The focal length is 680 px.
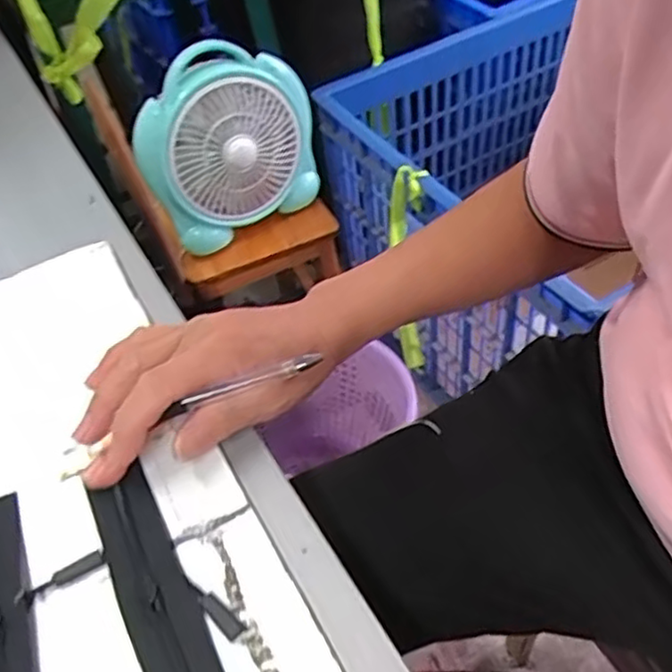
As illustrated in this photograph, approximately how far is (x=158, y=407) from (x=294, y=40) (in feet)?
3.390

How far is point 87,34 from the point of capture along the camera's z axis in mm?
824

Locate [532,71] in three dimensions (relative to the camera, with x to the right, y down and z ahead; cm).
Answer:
(37.2, -50.1, 128.1)

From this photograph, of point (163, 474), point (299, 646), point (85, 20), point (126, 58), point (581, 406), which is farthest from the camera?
point (126, 58)

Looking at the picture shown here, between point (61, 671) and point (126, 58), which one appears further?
point (126, 58)

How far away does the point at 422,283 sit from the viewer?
0.422m

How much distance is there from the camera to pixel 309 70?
1306mm

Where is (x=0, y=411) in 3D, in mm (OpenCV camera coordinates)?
(-260, 58, 524)

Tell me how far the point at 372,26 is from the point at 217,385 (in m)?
1.001

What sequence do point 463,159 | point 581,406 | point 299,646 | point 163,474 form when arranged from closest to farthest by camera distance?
point 299,646, point 163,474, point 581,406, point 463,159

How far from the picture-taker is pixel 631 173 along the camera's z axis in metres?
0.276

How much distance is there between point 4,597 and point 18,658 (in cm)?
2.9

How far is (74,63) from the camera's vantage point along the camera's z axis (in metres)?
0.850

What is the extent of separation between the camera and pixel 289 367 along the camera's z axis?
358mm

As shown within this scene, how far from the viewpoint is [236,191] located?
35.46 inches

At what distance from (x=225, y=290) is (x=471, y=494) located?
553 mm

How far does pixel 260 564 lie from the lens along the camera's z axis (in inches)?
12.64

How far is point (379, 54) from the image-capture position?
120.7cm

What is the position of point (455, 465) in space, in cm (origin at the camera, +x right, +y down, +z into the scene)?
(8.7, 9.4, 48.8)

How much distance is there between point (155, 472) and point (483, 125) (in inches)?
43.49

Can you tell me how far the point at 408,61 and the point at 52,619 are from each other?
1022 millimetres

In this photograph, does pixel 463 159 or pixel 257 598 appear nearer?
pixel 257 598
